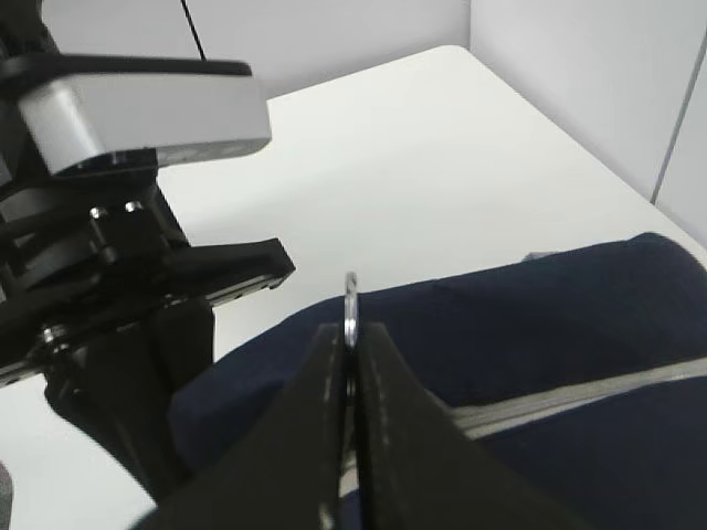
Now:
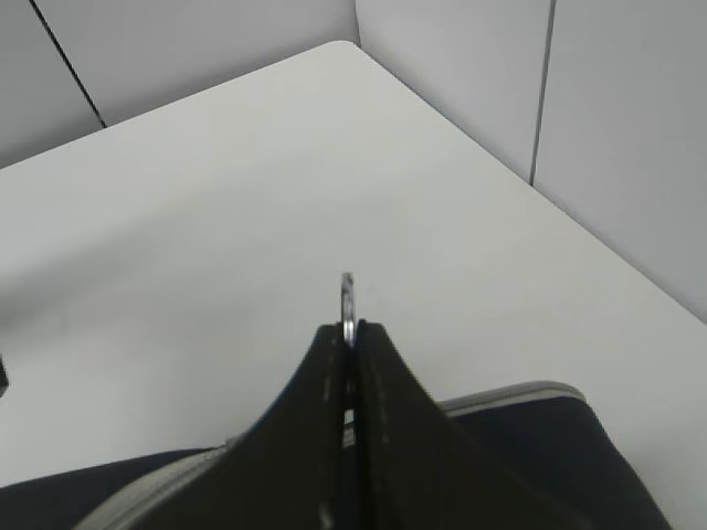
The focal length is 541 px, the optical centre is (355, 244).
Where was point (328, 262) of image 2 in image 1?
[443, 256]
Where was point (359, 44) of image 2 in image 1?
[470, 50]
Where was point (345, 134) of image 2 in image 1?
[459, 136]
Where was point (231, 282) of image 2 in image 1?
[349, 264]
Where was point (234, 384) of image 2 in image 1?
hidden
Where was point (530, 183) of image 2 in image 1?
[652, 202]
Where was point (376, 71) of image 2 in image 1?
[490, 77]
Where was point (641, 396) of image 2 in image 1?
out of view
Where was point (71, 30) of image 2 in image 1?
[211, 16]
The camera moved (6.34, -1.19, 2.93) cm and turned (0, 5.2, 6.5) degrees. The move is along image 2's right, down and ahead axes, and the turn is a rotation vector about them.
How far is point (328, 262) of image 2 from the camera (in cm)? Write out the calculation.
Same point in image 1: (443, 256)
Lens distortion: small
Without the rotation = (443, 256) rotated by (0, -5.2, -6.5) degrees = (394, 249)
Disparity in x = 394 − 328 = 66 px
Pixels from centre = 394 − 355 = 39 px
Depth = (focal length × move right − pixels from centre × move ahead) ÷ disparity = (541 × 6.34 − 39 × 2.93) ÷ 66 = (3429.94 − 114.27) ÷ 66 = 3315.67 ÷ 66 = 50.2 cm
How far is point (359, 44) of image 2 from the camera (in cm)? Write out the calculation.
Same point in image 1: (470, 50)
Lens distortion: small
Without the rotation = (470, 50) rotated by (0, -5.2, -6.5) degrees = (397, 44)
Disparity in x = 397 − 359 = 38 px
Pixels from centre = 397 − 355 = 42 px
Depth = (focal length × move right − pixels from centre × move ahead) ÷ disparity = (541 × 6.34 − 42 × 2.93) ÷ 38 = (3429.94 − 123.06) ÷ 38 = 3306.88 ÷ 38 = 87.0 cm
